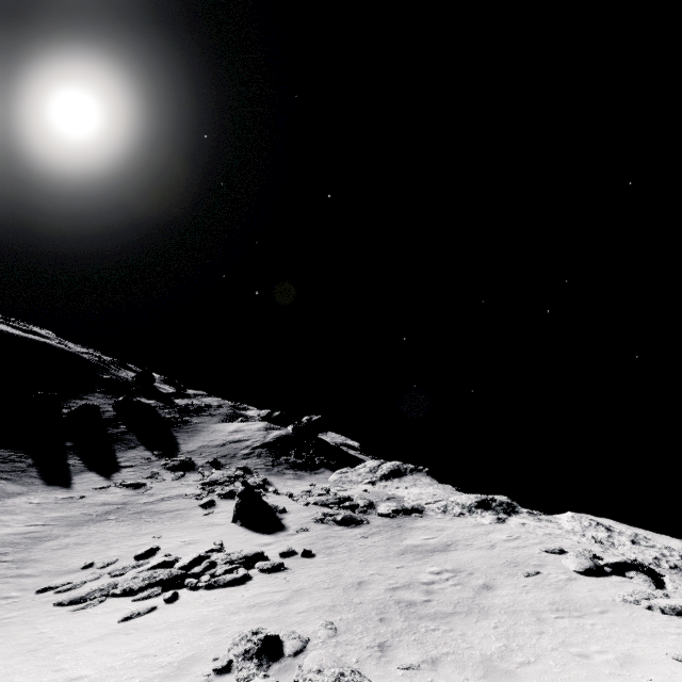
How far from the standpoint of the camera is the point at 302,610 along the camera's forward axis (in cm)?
969

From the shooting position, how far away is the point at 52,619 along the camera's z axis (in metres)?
10.4

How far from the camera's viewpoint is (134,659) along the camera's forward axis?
7801 millimetres

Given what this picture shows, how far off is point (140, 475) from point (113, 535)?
11.8m

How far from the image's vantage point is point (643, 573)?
1245cm

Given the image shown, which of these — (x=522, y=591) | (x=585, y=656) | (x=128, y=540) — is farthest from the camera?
(x=128, y=540)

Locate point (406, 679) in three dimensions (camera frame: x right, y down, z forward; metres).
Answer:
(1.30, 6.70, 6.75)

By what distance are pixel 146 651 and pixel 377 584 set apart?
695 cm

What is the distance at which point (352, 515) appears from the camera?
66.5 feet

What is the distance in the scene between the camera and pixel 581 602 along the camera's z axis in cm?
1034

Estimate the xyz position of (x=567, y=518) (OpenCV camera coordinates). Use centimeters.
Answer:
(1309, 1026, 1972)

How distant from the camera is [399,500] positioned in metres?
25.0

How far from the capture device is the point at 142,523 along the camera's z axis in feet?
68.7

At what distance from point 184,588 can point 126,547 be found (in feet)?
25.0

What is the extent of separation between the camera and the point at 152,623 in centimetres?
953

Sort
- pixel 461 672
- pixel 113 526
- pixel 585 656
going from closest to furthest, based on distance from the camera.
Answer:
1. pixel 461 672
2. pixel 585 656
3. pixel 113 526

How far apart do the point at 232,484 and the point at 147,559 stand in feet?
43.6

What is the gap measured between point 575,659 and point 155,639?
9980 mm

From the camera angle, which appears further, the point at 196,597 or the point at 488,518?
the point at 488,518

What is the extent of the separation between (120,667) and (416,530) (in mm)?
14694

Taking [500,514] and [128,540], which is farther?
[500,514]

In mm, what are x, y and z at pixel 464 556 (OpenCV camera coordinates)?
(5259, 9220, 14570)
